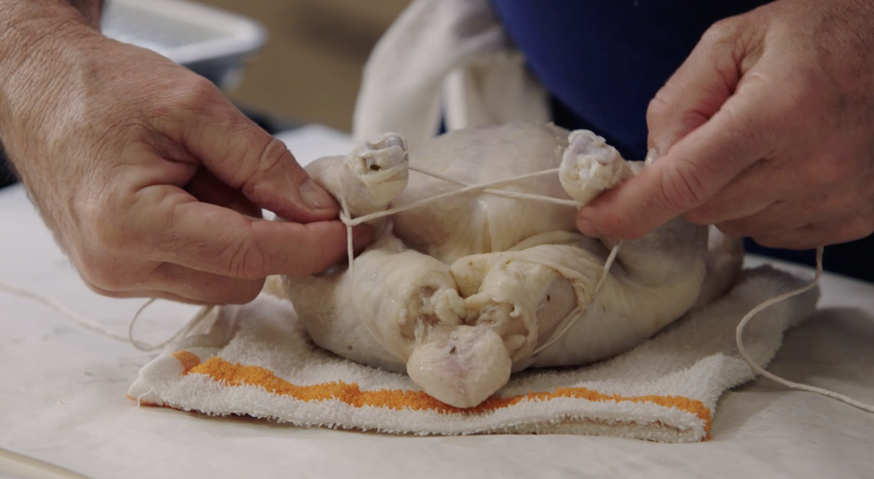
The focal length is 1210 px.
<question>Quick one: depth of the white kitchen towel at (527, 403)? [centimeters] Tell me briefly.</question>
<answer>Depth: 45.0 cm.</answer>
